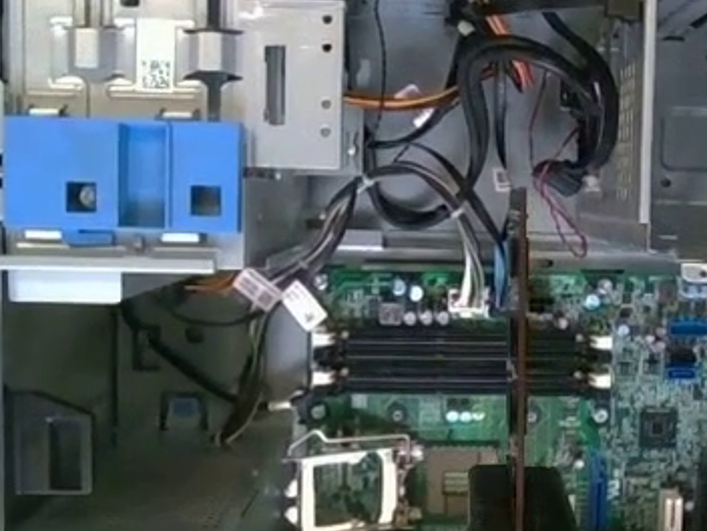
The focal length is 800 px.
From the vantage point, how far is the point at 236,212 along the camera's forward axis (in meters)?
0.285

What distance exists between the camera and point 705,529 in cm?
43.0

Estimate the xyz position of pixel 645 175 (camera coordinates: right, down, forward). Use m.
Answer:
(0.112, -0.034, 0.293)

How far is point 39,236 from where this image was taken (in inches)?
11.81

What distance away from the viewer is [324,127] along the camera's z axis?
288mm

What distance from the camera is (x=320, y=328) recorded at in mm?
431

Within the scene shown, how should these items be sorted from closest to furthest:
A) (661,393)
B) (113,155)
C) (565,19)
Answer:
(113,155) < (565,19) < (661,393)

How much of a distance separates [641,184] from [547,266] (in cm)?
14.3

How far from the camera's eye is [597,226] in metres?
0.376

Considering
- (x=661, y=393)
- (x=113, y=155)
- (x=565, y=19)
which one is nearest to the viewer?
(x=113, y=155)

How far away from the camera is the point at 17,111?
29.8 centimetres

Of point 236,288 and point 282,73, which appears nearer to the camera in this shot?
point 282,73

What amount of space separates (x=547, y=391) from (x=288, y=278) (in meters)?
0.152

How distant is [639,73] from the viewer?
0.301m

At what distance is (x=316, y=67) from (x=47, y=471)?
0.591ft

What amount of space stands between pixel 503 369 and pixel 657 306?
0.093m

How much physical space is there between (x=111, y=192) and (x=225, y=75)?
5.7 centimetres

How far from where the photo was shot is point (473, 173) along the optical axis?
399 mm

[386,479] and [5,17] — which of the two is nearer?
[5,17]

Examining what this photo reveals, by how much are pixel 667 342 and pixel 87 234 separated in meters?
0.301

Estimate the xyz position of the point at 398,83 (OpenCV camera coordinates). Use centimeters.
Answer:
(2.5, -10.1, 43.9)

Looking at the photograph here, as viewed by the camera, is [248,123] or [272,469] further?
[272,469]

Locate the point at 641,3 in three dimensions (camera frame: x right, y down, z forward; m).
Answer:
(0.111, -0.102, 0.293)
